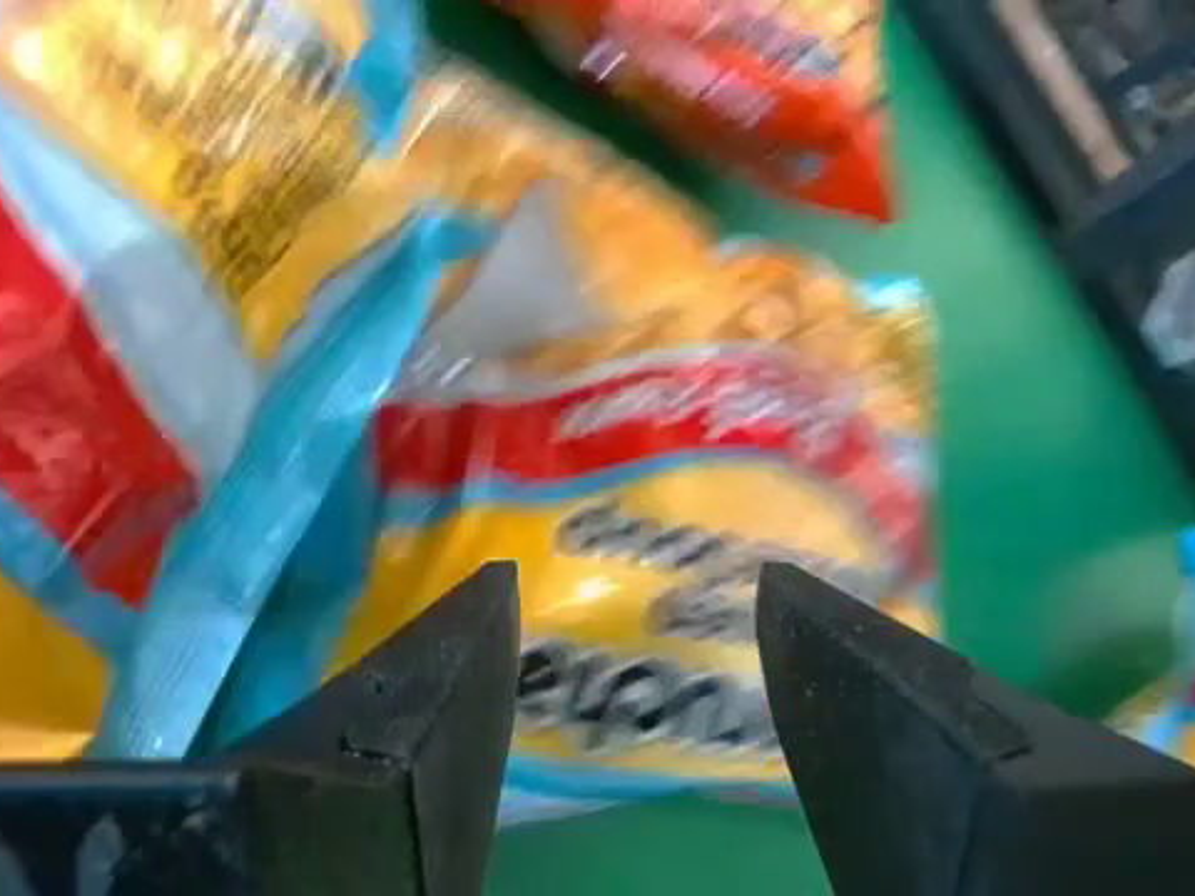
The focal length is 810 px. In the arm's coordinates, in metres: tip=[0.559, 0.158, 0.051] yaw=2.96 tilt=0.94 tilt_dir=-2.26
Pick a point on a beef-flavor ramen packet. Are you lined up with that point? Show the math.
Beef-flavor ramen packet: pixel (103, 252)
Where the gripper would land, going straight down: (610, 607)
Error right in the picture ~ -0.071 m
Error up in the picture ~ 0.020 m
Picture right, in the arm's axes = (cos(yaw), sin(yaw)) = (cos(2.96), sin(2.96)) = (-0.984, 0.181)
Picture up, in the arm's axes = (-sin(yaw), cos(yaw)) = (-0.181, -0.984)
Move = error right * picture right + error up * picture up = -0.071 * (-0.984, 0.181) + 0.020 * (-0.181, -0.984) = (0.066, -0.033) m
Target = tip + move = (0.559, 0.158) + (0.066, -0.033) = (0.625, 0.125) m
Length of the move = sqrt(0.066**2 + (-0.033)**2) = 0.074 m
Lined up (within 0.02 m)? 0.074 >= 0.02, so no
